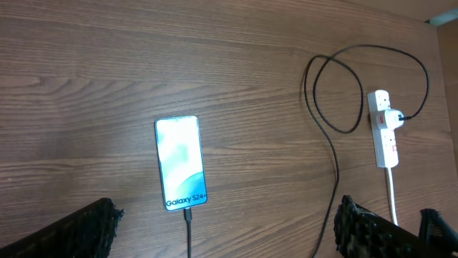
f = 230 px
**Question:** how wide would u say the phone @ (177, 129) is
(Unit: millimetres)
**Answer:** 74 millimeters.

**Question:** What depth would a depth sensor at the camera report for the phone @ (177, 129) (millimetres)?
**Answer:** 408 millimeters.

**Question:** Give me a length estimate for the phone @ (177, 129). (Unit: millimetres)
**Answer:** 156 millimeters.

